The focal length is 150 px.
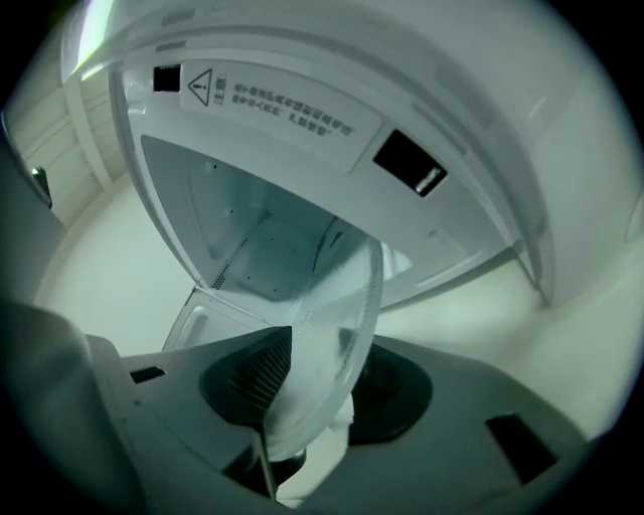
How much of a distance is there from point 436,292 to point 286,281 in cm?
29.2

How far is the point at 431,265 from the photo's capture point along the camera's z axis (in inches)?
2.68

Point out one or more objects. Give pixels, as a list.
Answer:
- plate (328, 332)

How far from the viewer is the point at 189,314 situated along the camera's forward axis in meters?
0.221

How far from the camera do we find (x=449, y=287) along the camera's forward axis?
88 mm

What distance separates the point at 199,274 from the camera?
0.204m

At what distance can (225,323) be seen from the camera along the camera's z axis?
0.244 metres

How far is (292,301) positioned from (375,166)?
0.307m

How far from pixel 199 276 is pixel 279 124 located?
0.267 metres

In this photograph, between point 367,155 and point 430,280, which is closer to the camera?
point 367,155

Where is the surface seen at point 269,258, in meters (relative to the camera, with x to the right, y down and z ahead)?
(-0.124, 0.005, 0.349)

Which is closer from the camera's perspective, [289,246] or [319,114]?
[319,114]

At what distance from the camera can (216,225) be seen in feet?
0.699

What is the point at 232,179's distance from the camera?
0.677ft

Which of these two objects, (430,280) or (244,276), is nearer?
(430,280)

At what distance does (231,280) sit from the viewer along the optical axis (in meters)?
0.281

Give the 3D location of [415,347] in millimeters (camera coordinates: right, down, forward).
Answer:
(50, 49, 67)

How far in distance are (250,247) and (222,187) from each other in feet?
0.562
